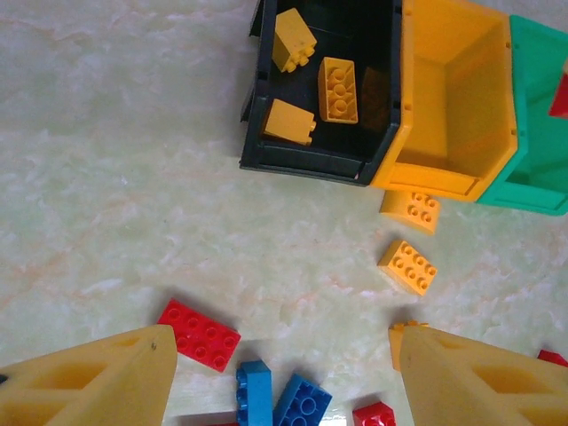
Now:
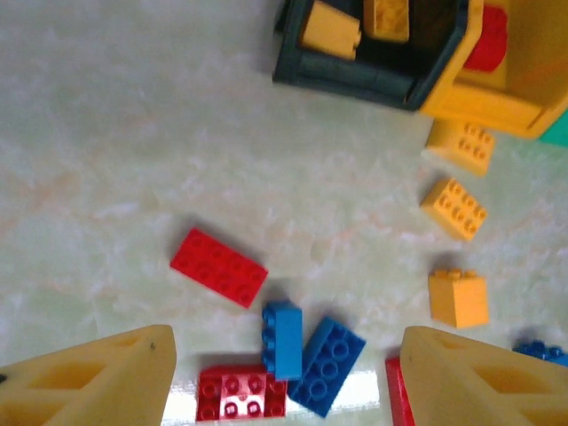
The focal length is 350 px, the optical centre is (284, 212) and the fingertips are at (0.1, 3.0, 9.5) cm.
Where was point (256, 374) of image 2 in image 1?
out of view
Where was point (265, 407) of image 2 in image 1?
out of view
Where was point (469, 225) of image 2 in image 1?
[420, 282]
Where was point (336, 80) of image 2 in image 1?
[295, 164]
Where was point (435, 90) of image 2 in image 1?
[381, 169]
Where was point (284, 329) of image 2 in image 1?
[255, 390]
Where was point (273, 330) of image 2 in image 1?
[245, 391]
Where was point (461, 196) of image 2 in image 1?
[411, 256]
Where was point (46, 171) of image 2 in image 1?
[37, 255]
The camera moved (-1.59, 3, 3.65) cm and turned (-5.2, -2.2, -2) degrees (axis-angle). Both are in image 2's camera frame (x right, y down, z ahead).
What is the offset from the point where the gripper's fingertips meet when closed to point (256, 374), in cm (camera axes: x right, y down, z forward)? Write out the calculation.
In image 1: out of view, so can't triangulate
Depth by eye ≈ 24.5 cm
Right of the camera ≈ -1.9 cm
Down from the camera ≈ 11.5 cm
Offset = (right, down, depth) − fingertips = (-1.9, 11.5, 24.5) − (0.1, 3.0, 9.5) = (-2.0, 8.5, 15.0) cm
Between the fingers? no
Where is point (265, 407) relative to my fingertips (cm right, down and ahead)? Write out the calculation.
In image 1: out of view, so can't triangulate
Depth by eye ≈ 24.8 cm
Right of the camera ≈ -1.3 cm
Down from the camera ≈ 14.0 cm
Offset = (right, down, depth) − fingertips = (-1.3, 14.0, 24.8) − (0.1, 3.0, 9.5) = (-1.4, 11.0, 15.3) cm
Between the fingers? no
